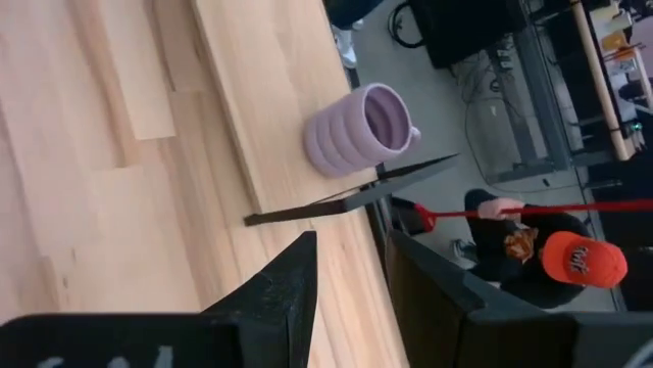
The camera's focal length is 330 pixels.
Looking at this photo, what's the depth of point (612, 37)? Reply in plain English.
2.03 m.

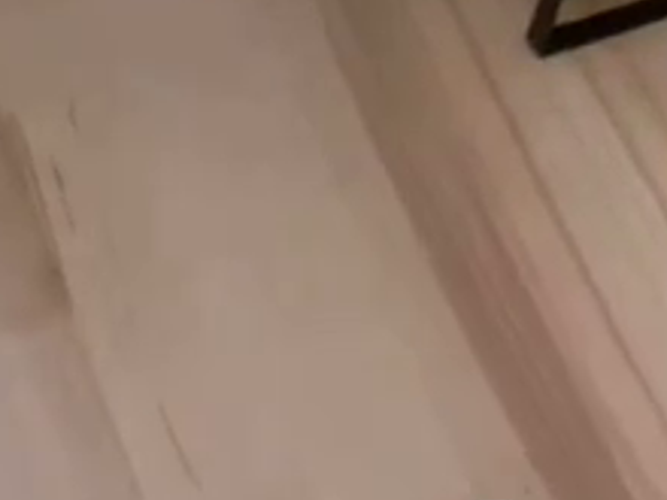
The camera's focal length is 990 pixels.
Looking at this photo, what's the depth of point (522, 213)? Reply in plain English.
0.35 m.

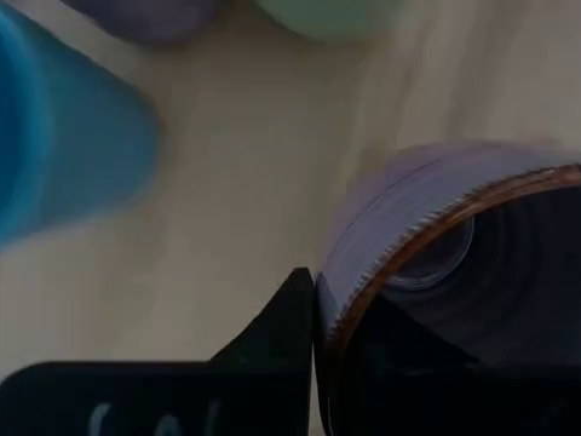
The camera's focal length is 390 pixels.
Looking at this photo, what's the depth of point (45, 189)? Reply in plain English.
0.12 m.

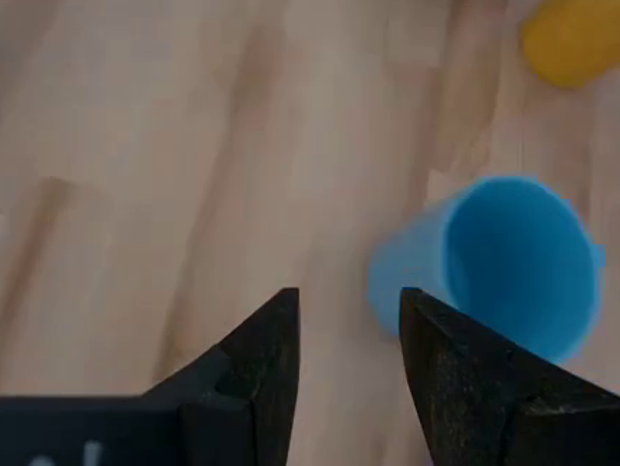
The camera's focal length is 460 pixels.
Looking at this photo, what's the depth of point (75, 100)? Reply in plain English.
0.26 m.

